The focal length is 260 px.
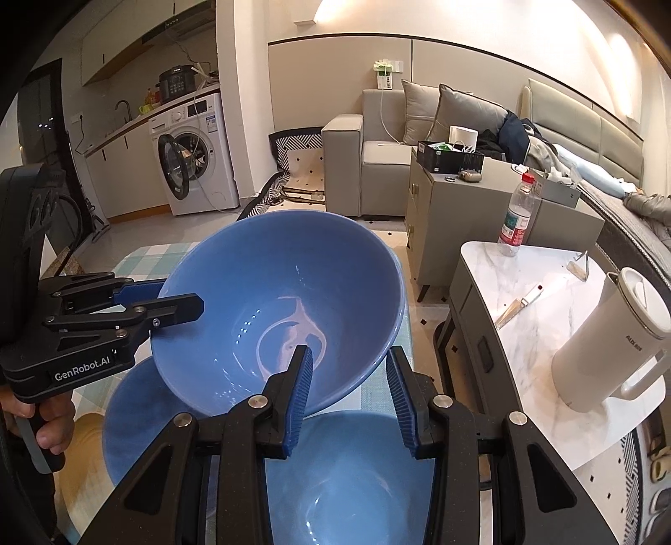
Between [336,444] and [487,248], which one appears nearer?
[336,444]

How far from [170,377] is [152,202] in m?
2.312

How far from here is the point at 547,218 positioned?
59.1 centimetres

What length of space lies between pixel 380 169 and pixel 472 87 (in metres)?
1.171

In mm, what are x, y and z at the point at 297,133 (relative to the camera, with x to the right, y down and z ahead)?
(-387, -1185, 1660)

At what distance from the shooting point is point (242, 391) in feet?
0.499

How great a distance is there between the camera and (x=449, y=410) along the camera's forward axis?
7.0 cm

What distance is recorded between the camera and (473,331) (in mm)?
523

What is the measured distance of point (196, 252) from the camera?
176 mm

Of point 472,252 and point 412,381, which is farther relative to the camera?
point 472,252

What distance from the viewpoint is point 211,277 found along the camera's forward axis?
18.6cm

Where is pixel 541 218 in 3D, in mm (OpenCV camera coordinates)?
(590, -217, 600)

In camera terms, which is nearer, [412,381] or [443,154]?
[412,381]

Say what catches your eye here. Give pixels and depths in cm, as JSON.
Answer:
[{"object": "lifted bowl", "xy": [285, 310], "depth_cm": 21.3}]

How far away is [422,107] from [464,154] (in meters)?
0.967

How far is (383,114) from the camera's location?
4.636 ft

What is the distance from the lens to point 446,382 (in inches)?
27.60

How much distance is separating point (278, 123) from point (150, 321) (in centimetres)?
203.4
